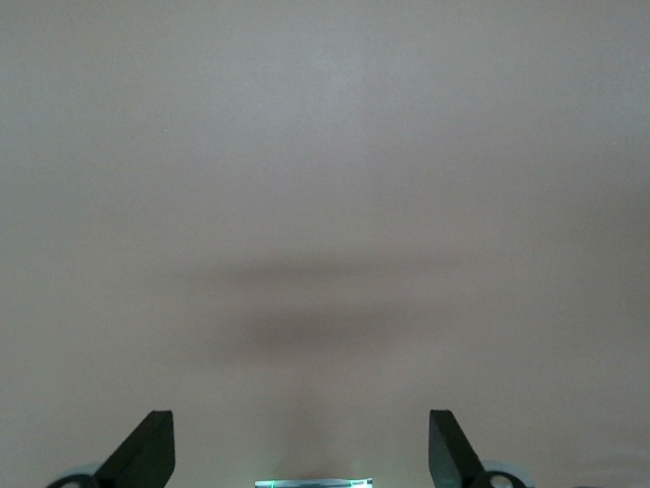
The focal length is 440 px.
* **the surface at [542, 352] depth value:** 66.7cm
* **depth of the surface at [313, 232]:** 62.5cm
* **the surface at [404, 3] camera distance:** 56.3cm
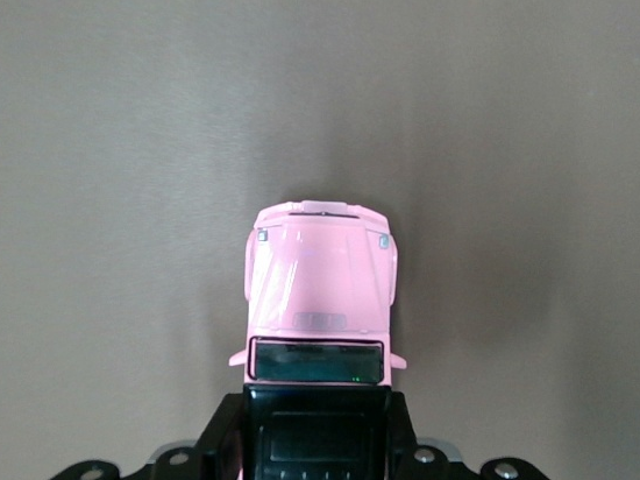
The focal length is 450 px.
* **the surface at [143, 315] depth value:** 18.8cm
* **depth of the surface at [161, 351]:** 19.0cm
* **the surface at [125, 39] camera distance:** 17.6cm
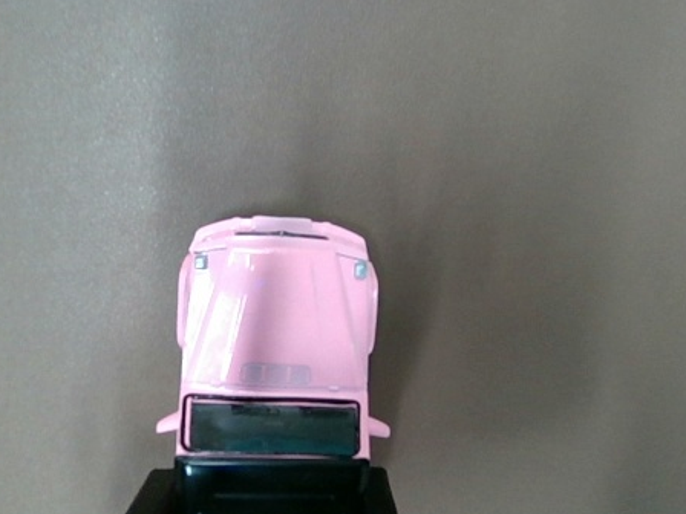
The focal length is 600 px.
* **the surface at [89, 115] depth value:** 16.1cm
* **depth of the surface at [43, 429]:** 16.8cm
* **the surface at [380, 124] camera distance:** 17.0cm
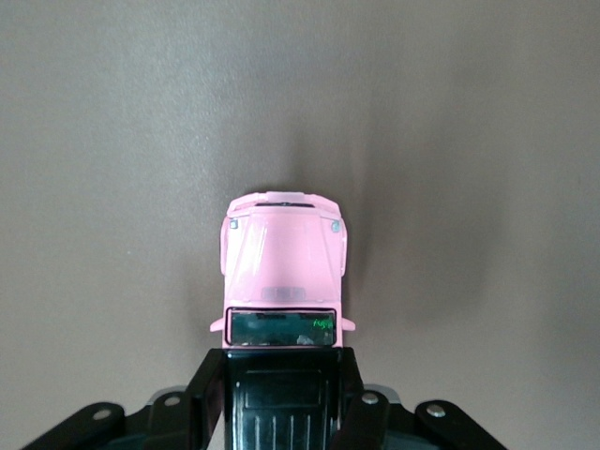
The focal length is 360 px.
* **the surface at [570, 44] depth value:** 15.4cm
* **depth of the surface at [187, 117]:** 15.3cm
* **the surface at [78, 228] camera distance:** 16.1cm
